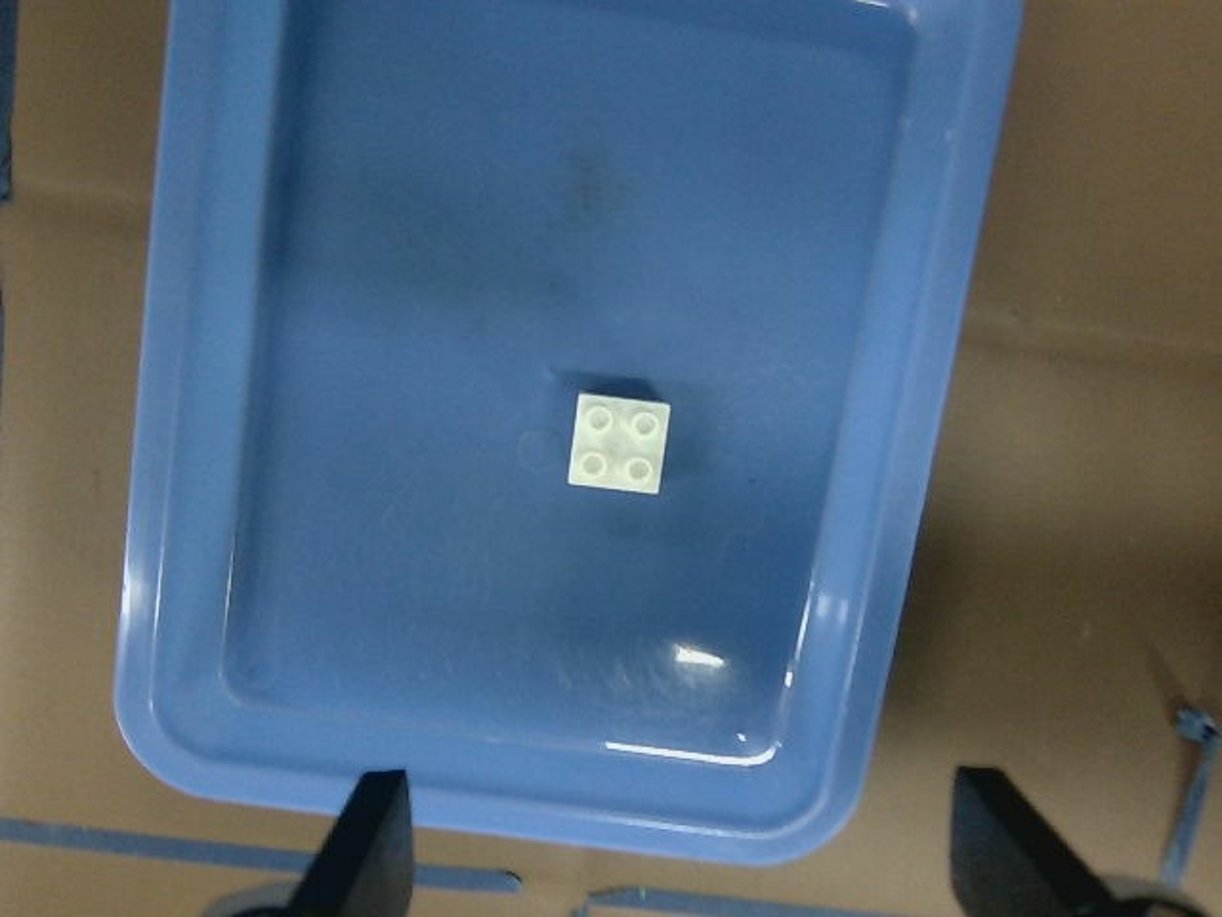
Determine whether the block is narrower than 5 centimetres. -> Yes.
